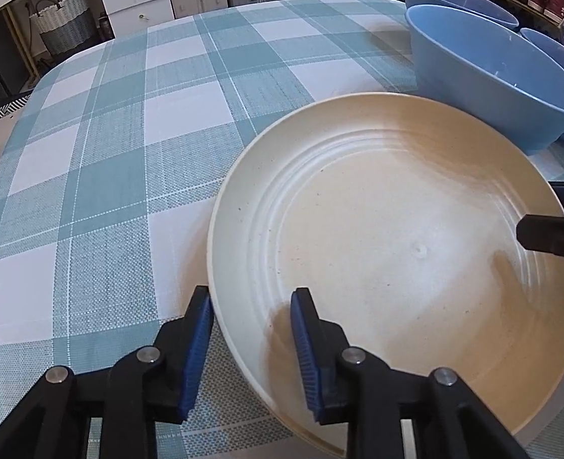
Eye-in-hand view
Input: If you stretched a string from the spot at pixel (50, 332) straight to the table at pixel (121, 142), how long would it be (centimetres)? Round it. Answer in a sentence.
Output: The 3D distance between the spot at pixel (50, 332) and the table at pixel (121, 142) comes to 20cm.
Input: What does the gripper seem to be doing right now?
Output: It seems to be reaching to grasp the rim of a dish, with one finger on either side of the edge.
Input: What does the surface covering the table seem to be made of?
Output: Woven-looking fabric
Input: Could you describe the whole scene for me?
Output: A large, round cream-coloured dish sits on a table covered in a blue and white checked pattern, with black gripper fingers around its near rim. Blue bowls stand at the upper right, and another dark object pokes in over the dish from the right edge.
